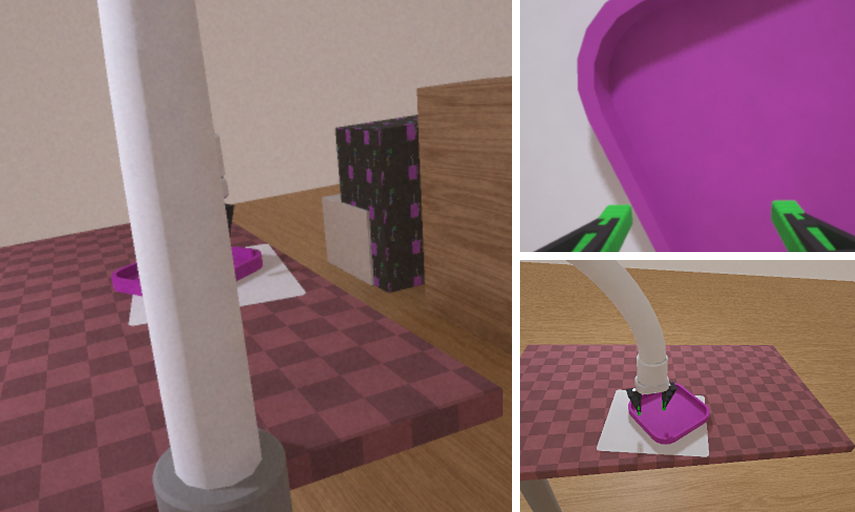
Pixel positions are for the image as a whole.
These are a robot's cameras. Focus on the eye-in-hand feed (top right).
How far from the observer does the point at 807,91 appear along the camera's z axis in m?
0.117

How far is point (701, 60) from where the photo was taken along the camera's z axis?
0.117 meters

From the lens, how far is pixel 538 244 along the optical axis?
14.4 cm

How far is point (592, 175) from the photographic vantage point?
13.4 centimetres

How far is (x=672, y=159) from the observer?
0.416 ft

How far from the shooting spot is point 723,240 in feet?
0.440

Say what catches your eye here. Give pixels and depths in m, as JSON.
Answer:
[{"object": "tray", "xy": [774, 112], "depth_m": 0.119}]

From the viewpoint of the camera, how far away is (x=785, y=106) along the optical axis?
11.8 centimetres
